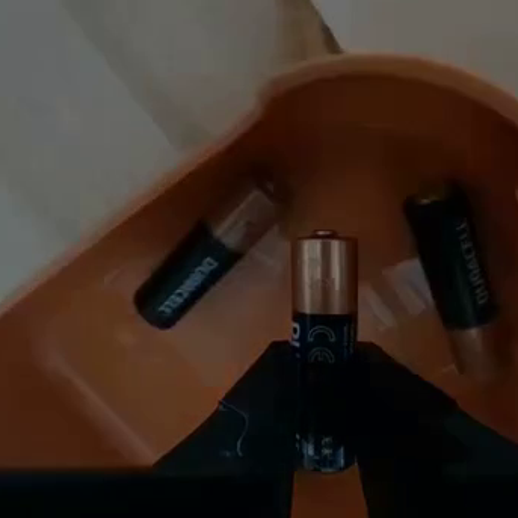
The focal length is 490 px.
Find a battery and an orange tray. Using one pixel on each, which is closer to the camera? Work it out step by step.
Battery: at (325, 251), depth: about 9.6 cm
Orange tray: at (67, 387), depth: about 15.0 cm
Comparison: 9.6 < 15.0
Closer to the camera: battery
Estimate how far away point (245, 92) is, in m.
0.116
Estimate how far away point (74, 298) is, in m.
0.142
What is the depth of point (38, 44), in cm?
11.9
